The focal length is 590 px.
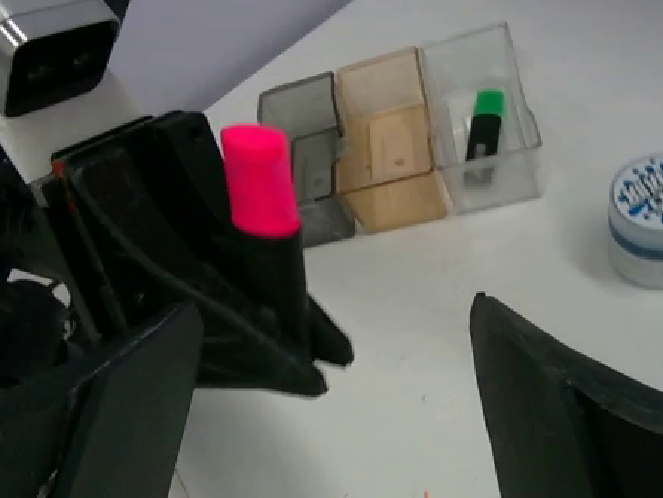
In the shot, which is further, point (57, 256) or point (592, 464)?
point (57, 256)

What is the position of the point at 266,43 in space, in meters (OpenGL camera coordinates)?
(-0.080, 0.256, -0.730)

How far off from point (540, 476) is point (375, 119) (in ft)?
1.724

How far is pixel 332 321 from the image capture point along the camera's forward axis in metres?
0.231

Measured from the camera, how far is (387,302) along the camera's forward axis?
18.59 inches

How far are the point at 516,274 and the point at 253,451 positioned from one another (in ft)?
0.783

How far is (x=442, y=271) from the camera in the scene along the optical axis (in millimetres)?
469

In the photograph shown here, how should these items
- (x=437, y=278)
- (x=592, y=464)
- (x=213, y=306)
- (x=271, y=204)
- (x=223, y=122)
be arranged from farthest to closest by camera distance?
(x=223, y=122) → (x=437, y=278) → (x=213, y=306) → (x=271, y=204) → (x=592, y=464)

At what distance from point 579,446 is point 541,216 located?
0.411 metres

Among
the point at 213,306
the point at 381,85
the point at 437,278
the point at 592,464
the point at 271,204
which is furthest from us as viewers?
the point at 381,85

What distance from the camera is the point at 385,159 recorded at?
558 mm

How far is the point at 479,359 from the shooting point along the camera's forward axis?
14.2 cm

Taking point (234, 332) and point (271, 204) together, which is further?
point (234, 332)

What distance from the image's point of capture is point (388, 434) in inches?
16.24

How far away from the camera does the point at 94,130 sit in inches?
9.09

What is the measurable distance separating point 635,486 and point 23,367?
1.401 ft

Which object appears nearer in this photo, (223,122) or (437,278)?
(437,278)

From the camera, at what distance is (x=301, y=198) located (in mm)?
570

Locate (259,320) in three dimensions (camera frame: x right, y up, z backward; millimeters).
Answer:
(-26, -26, -219)

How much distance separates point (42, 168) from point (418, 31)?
524 mm

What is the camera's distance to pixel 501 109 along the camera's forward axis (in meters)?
0.521

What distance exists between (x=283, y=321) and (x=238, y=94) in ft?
1.774

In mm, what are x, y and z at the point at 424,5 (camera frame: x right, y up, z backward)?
(109, 285, -674)
